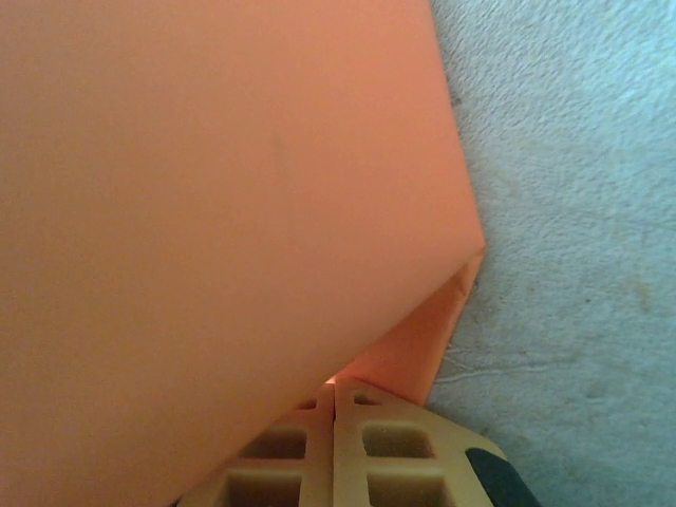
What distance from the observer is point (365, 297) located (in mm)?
55

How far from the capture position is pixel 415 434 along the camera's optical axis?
0.072 meters

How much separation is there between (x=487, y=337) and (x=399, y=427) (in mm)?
22

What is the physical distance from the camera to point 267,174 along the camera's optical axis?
0.049 metres

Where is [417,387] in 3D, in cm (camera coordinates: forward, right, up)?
(7.6, 1.4, -2.5)

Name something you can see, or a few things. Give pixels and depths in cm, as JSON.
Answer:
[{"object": "orange paper", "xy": [212, 211], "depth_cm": 4.6}]

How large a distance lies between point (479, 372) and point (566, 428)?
0.047 feet

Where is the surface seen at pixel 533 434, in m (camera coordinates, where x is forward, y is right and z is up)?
(0.064, 0.030, -0.028)

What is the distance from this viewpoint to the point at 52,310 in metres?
0.039

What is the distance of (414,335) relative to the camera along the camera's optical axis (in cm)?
7.4

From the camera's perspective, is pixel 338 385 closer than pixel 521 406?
No

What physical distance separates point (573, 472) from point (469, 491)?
19 millimetres

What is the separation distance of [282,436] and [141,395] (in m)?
0.036

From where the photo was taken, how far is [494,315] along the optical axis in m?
0.065

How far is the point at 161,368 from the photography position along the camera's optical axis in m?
0.044

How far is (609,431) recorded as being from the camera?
0.056 meters

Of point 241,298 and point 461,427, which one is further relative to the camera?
point 461,427
